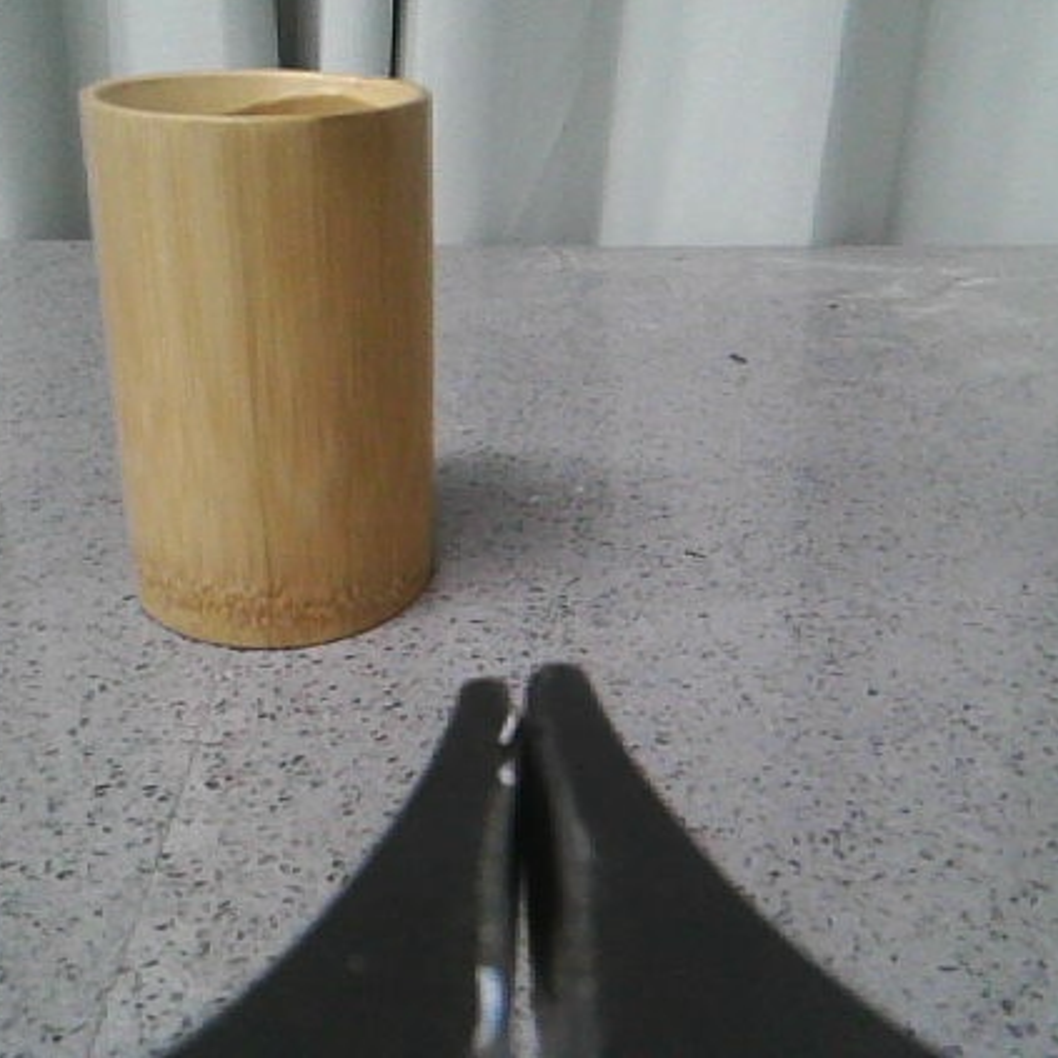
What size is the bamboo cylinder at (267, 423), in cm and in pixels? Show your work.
Actual size ≈ 14.9 cm
Edges: (255, 72), (275, 649)
Size in pixels = sqrt((275 - 255)^2 + (649 - 72)^2) = 577 px
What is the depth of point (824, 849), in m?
0.243
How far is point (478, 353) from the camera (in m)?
0.513
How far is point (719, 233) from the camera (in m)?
0.704
